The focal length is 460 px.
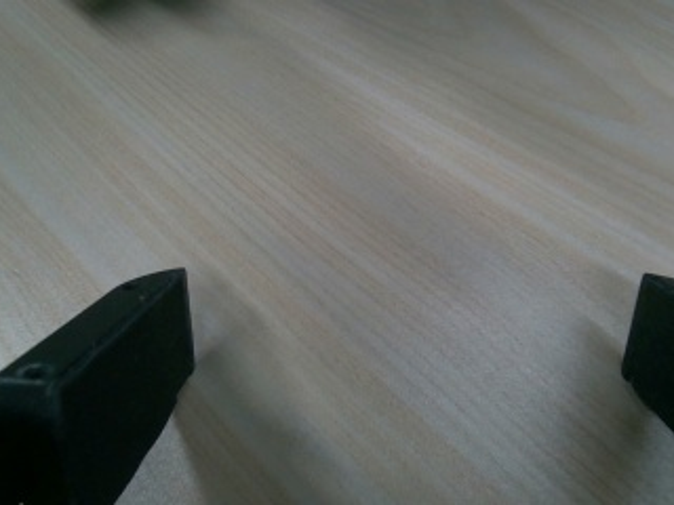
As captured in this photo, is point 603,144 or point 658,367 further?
point 603,144

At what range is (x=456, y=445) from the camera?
0.09 m

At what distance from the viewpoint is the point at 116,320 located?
0.207 ft

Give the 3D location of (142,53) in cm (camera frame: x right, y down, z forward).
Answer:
(-6.1, -6.3, 14.7)

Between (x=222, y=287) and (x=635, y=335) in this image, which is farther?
(x=222, y=287)

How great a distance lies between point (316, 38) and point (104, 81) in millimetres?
66

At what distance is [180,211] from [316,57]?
0.07 m

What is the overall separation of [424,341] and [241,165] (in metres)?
0.07

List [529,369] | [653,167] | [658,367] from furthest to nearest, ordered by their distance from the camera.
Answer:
1. [653,167]
2. [529,369]
3. [658,367]

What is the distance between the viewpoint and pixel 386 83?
136 mm

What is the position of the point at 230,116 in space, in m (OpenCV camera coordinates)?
(-0.030, -0.039, 0.133)

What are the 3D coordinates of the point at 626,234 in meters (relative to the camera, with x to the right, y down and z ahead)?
(0.072, -0.004, 0.109)

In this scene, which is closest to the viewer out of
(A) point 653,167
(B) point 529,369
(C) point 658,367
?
(C) point 658,367

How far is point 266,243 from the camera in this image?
0.11 metres

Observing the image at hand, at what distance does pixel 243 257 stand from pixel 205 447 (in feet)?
0.14

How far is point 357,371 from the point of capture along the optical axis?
0.322ft

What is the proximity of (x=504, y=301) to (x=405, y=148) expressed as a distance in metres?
0.05

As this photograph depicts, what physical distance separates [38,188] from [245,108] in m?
0.06

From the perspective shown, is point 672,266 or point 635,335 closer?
point 635,335

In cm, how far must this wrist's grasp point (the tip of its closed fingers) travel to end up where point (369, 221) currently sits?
1.6

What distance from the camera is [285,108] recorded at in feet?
0.44

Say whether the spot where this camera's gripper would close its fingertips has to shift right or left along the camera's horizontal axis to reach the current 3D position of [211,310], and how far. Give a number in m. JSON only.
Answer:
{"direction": "left", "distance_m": 0.043}

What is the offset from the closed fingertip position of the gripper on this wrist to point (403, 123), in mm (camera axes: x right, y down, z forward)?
(4, -43, 17)

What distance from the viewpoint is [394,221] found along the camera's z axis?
0.11m

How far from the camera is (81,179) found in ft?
0.41

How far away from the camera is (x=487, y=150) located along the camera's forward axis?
12.3 centimetres

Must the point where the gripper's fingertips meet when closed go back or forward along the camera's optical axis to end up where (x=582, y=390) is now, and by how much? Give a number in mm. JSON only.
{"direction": "back", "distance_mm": 18}
